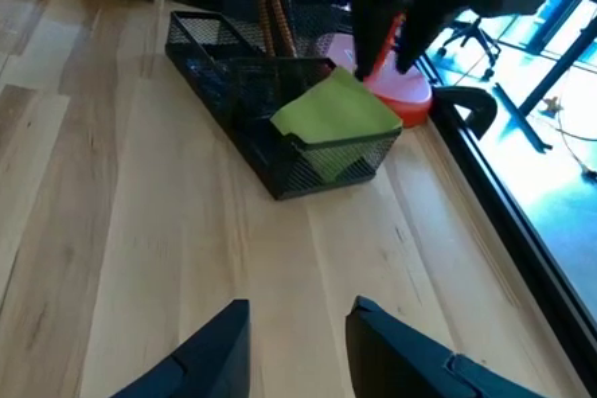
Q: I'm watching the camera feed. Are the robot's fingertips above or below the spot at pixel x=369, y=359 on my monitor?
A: The robot's fingertips appear above the spot at pixel x=369, y=359 in the image.
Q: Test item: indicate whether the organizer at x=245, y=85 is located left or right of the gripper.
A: For the organizer at x=245, y=85, it's left.
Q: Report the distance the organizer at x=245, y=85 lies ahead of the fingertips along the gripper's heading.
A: 0.279 metres along the approach axis.
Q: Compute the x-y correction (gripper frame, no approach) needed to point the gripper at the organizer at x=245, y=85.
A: Shift 0.027 metres left and 0.051 metres up.
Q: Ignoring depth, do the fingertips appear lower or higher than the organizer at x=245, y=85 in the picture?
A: In the picture, the fingertips appear lower than the organizer at x=245, y=85.
